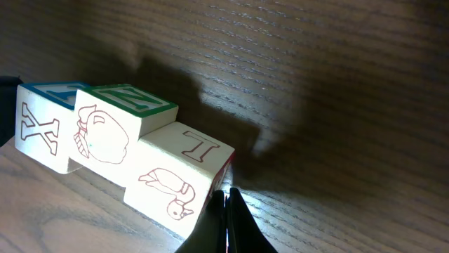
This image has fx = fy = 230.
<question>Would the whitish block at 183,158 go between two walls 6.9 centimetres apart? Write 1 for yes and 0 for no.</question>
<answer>1</answer>
